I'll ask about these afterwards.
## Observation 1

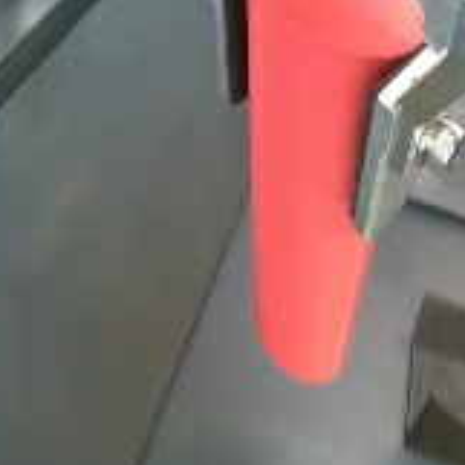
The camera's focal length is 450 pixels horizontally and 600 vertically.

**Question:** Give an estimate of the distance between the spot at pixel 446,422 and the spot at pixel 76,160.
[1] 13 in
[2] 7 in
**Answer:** 1

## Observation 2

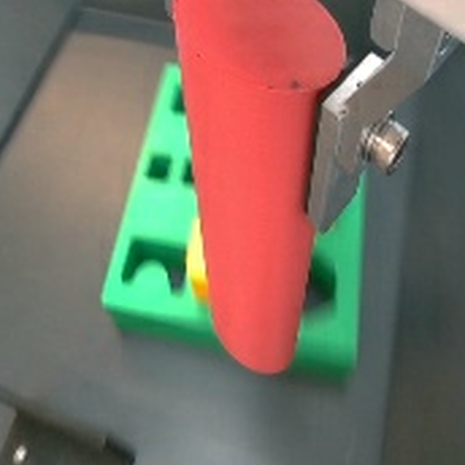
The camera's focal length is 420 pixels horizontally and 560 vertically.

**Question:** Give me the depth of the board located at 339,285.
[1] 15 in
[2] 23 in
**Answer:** 1

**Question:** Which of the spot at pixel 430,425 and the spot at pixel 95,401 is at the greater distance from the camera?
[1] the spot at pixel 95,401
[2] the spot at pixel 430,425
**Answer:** 1

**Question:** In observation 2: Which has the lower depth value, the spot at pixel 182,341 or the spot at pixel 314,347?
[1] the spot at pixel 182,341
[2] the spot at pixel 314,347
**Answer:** 2

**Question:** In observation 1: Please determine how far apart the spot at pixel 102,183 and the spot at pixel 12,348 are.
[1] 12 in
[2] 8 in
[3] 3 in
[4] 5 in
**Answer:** 4

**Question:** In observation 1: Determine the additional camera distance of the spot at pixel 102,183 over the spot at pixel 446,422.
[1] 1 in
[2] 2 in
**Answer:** 2

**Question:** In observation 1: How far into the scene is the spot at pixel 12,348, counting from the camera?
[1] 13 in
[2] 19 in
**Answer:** 1

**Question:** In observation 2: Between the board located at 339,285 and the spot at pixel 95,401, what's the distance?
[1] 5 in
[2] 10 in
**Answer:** 2

